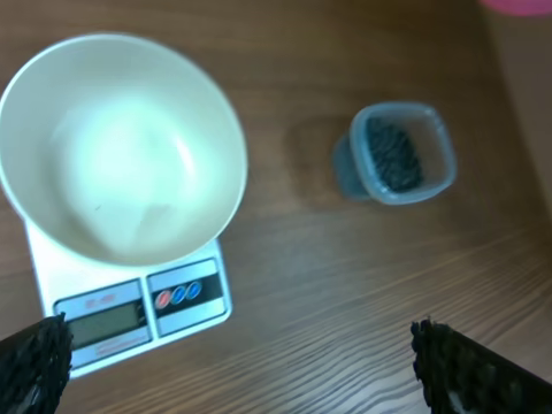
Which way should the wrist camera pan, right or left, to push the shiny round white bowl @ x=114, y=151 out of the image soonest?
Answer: right
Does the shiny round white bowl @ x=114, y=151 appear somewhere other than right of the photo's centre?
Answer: yes
